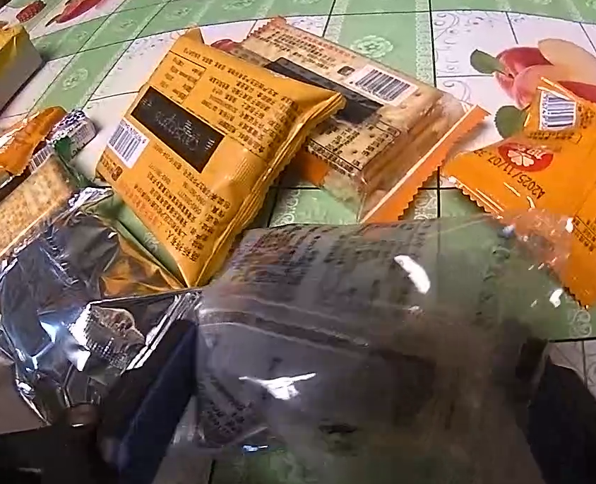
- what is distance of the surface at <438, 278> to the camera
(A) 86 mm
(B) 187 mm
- A
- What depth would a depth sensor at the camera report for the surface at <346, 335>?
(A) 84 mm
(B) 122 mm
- A
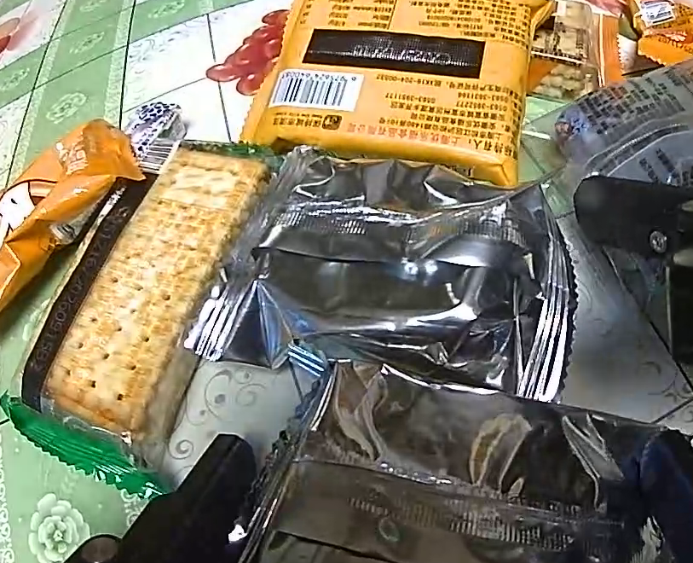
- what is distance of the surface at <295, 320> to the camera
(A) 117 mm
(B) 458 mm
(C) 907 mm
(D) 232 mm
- A
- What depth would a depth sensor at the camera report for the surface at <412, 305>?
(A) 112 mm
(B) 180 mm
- A
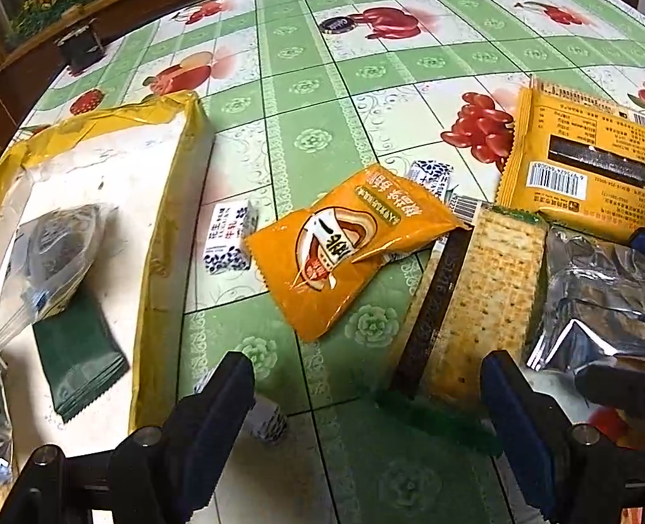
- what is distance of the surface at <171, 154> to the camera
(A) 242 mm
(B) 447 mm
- A
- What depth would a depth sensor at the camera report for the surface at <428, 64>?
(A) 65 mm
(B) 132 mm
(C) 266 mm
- C
